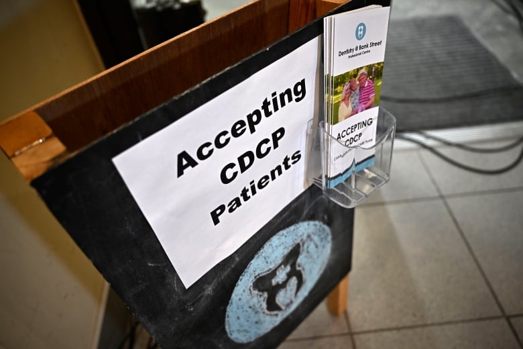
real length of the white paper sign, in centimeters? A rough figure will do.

26

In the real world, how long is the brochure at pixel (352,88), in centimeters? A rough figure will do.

20

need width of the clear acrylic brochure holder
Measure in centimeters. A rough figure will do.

11

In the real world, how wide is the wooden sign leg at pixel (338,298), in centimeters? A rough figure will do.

3

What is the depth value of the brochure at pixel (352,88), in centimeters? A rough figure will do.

56

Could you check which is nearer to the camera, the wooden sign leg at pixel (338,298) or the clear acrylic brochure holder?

clear acrylic brochure holder

